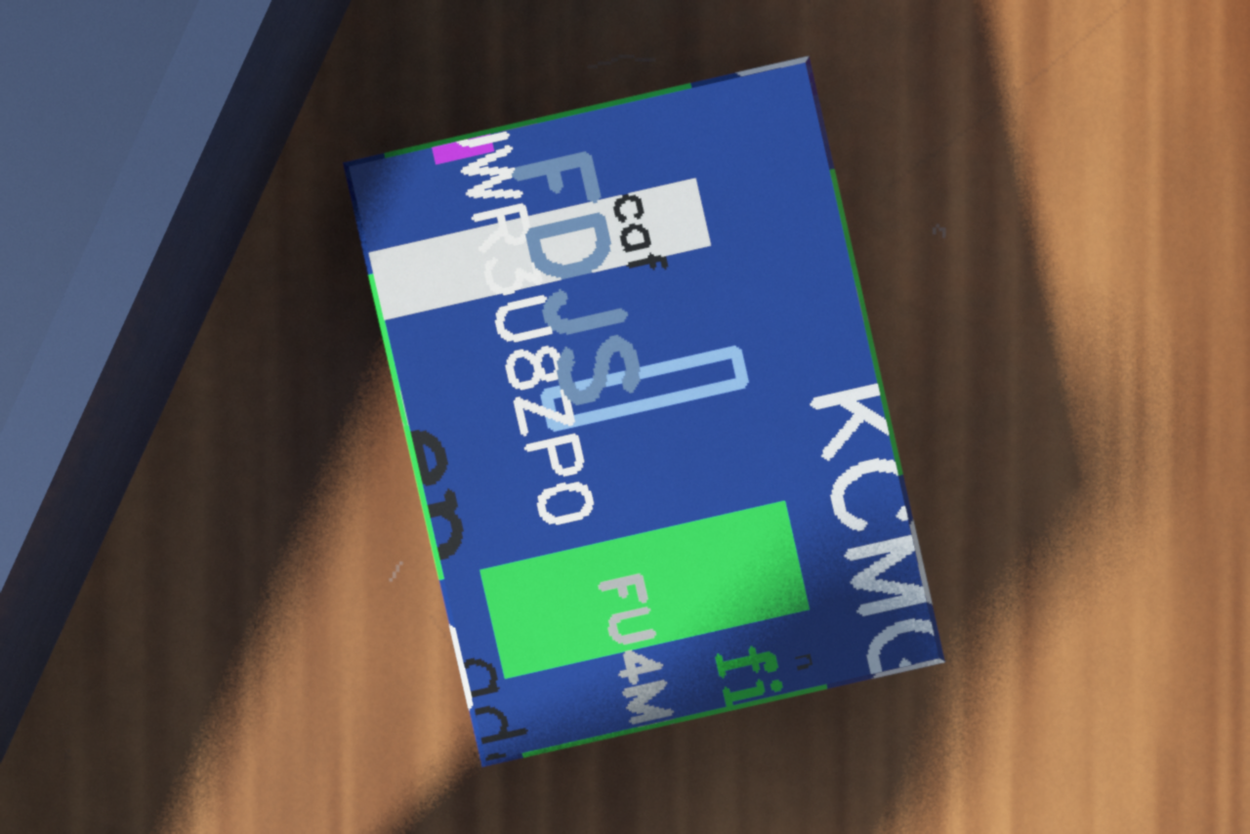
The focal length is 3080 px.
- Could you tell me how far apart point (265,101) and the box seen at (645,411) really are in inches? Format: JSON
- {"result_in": 2.7}
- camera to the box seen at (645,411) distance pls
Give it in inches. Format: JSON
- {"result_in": 17.3}
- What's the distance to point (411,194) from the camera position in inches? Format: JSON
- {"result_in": 17.2}
